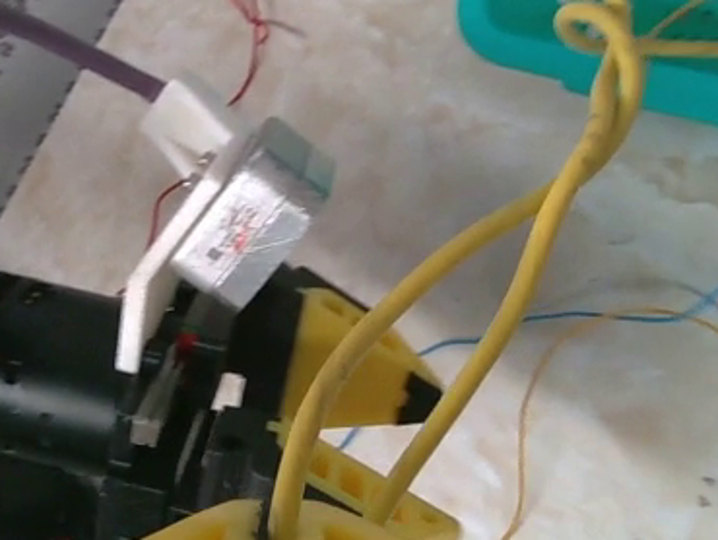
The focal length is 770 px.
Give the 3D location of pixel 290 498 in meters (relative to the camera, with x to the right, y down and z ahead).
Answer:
(-0.008, 0.026, 0.087)

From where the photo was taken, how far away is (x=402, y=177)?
446mm

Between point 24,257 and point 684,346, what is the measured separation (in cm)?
50.7

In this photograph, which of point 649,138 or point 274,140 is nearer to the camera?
point 274,140

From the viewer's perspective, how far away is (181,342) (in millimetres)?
221

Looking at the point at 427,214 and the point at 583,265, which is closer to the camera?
the point at 583,265

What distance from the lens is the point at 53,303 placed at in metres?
0.225

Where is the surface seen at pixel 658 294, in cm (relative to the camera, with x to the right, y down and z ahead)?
(13.2, 1.1, 35.6)

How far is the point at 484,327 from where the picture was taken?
0.393m

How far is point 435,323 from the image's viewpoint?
40.8 cm

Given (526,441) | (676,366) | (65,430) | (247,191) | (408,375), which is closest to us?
(247,191)

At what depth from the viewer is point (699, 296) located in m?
0.348

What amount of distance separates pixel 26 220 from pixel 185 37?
21.2cm

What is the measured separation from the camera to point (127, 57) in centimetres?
62.6

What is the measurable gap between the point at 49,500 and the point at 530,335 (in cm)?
32.0

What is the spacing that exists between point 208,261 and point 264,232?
0.017m

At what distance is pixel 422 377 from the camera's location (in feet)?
0.915

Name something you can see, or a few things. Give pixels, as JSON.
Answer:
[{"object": "yellow cable", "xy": [620, 90]}]
